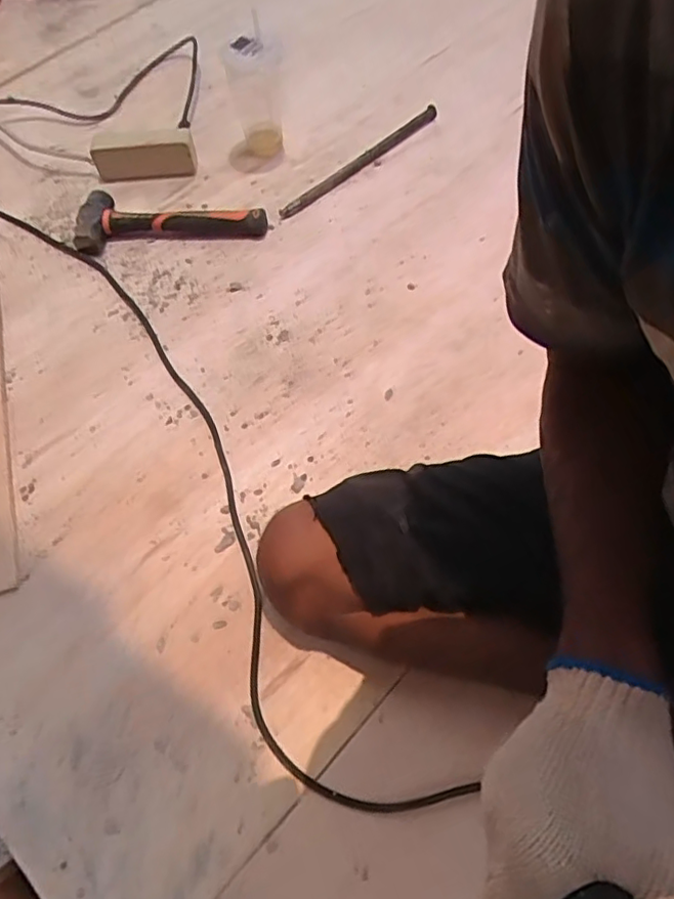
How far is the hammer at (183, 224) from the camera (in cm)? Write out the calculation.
Edges: (77, 215), (264, 236)
Actual size parallel to the image plane: about 28.4 cm
Apparent size = sqrt((264 - 77)^2 + (236 - 215)^2) = 188 px
Focal length: about 610 px
Depth = focal length * actual size / apparent size = 610 * 28.4 / 188 = 92.1 cm
